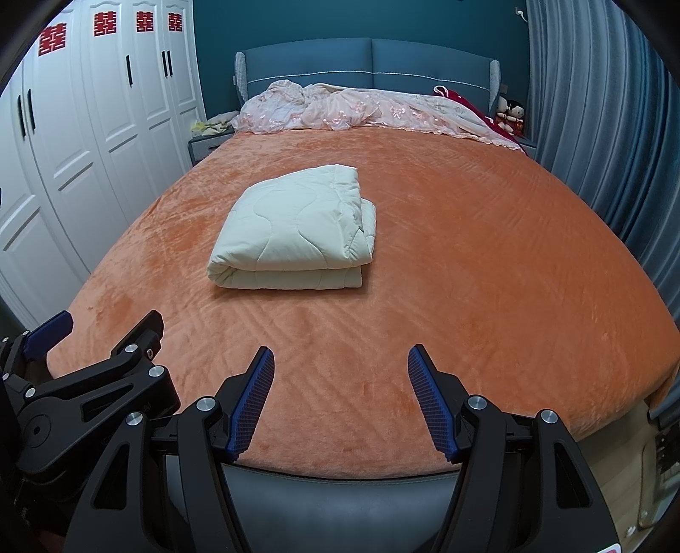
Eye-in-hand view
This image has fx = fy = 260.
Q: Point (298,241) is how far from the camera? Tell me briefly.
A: It's 14.5 inches away.
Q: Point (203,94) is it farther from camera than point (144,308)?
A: yes
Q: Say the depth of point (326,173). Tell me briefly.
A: Looks like 19.6 inches.
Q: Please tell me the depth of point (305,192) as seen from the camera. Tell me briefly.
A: Depth: 17.2 inches.
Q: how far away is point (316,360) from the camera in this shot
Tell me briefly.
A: Its depth is about 12.9 inches.
